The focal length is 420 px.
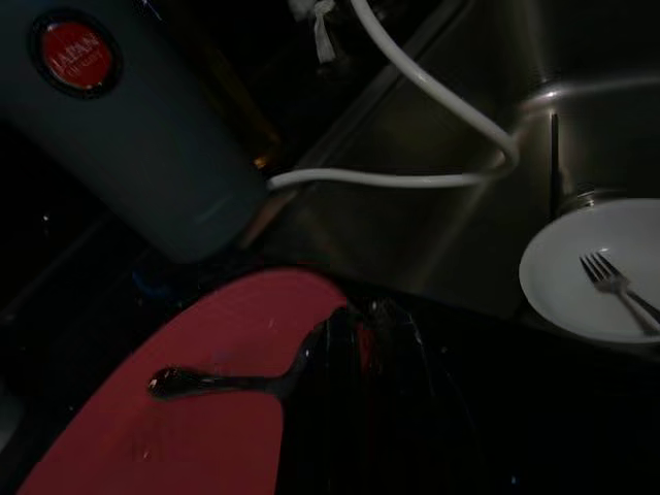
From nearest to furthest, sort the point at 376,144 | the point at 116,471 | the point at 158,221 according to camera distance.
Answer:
the point at 116,471 → the point at 158,221 → the point at 376,144

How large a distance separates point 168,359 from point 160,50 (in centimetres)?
20.8

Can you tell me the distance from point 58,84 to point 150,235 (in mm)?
120

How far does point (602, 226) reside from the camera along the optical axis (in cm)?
40.0

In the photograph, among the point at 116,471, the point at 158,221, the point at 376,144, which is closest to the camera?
the point at 116,471

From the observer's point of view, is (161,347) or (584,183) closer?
(161,347)

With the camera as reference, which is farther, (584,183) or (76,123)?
(584,183)

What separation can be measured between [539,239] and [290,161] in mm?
257

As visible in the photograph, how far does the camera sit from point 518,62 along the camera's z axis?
0.556m

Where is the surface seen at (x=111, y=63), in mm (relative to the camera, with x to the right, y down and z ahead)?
(-138, -113, 258)

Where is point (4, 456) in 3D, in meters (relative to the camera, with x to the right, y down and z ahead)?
(-0.235, 0.152, 0.298)

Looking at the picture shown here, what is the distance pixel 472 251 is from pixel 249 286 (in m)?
0.328

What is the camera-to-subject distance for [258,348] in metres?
0.224

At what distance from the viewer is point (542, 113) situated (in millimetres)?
576

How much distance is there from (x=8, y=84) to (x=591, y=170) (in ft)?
1.828

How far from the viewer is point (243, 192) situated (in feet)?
1.112

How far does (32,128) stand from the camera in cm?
26.7

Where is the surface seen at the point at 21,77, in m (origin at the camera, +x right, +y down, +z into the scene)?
(-0.184, -0.098, 0.245)

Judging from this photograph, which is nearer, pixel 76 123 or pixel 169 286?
pixel 76 123

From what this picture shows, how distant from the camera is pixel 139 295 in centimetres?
36.4

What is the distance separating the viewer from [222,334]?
0.806 feet

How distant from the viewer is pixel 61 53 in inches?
9.59

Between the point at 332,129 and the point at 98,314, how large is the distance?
0.933 feet
